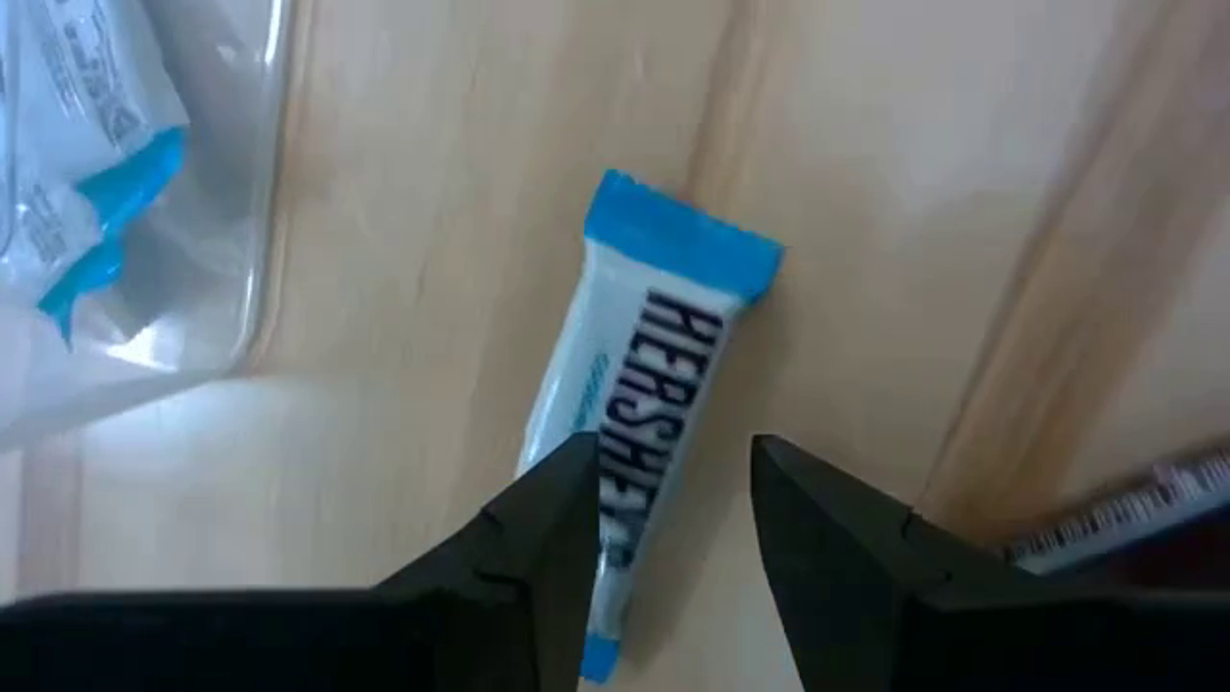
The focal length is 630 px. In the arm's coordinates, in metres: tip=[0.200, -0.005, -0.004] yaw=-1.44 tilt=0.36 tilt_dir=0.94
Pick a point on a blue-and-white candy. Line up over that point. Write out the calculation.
Blue-and-white candy: pixel (656, 393)
Where the gripper would land: (678, 459)
Gap right in the image ≈ -0.003 m
Gap up in the image ≈ 0.013 m
Image right, in the arm's axes = (cos(yaw), sin(yaw)) = (cos(-1.44), sin(-1.44)) = (0.130, -0.991)
Image up, in the arm's axes = (-sin(yaw), cos(yaw)) = (0.991, 0.130)
Move = gap right · image right + gap up · image up = -0.003 · (0.130, -0.991) + 0.013 · (0.991, 0.130) = (0.012, 0.005) m
Target = tip + move = (0.200, -0.005) + (0.012, 0.005) = (0.212, 0.000) m
Length of the move = √(0.012² + 0.005²) = 0.013 m
Lined up to begin with (within 0.02 m)? 0.013 < 0.02, so yes
